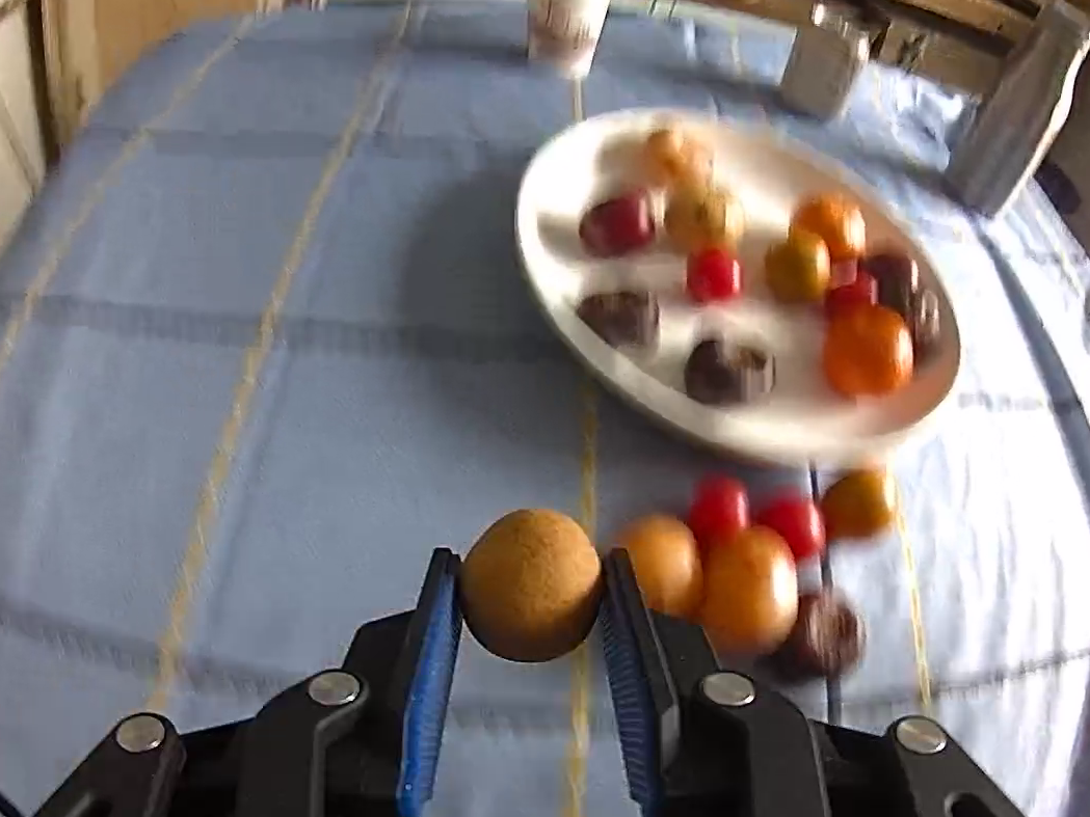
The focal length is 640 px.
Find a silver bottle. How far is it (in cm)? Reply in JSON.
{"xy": [1025, 109], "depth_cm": 35.3}
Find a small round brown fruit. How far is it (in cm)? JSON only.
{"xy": [534, 569], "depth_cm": 10.6}
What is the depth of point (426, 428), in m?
0.273
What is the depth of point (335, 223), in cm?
33.8
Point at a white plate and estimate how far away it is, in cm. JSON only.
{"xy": [805, 424], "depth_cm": 28.1}
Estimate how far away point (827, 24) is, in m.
0.412
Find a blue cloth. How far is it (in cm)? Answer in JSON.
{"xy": [257, 358], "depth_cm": 28.3}
